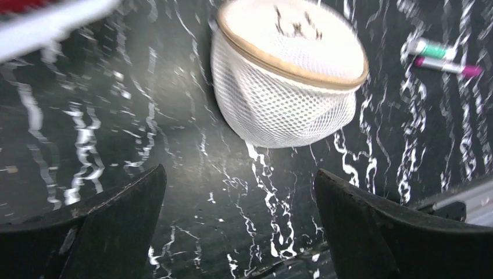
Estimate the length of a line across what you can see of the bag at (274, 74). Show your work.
Physical size ~ 15.8 cm
Edge pixels: (211, 74), (367, 74)
Apparent size = 367 - 211 = 156 px
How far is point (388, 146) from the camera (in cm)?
40.7
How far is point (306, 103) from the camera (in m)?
0.225
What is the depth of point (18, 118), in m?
0.256
